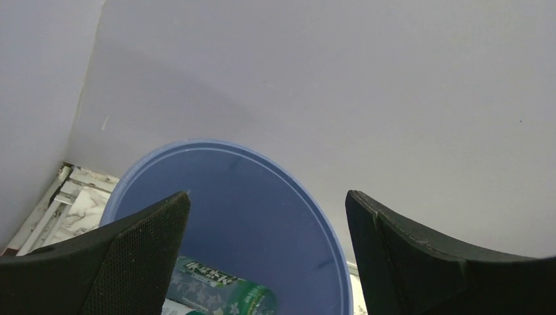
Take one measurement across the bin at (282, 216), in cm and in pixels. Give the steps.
Actual size ≈ 23.9 cm
Edge pixels: (133, 166), (348, 275)
Size in pixels = √((348 - 133)² + (275 - 166)²) = 241 px
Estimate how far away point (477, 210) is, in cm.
62.7
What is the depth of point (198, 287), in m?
0.34
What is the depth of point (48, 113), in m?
0.32
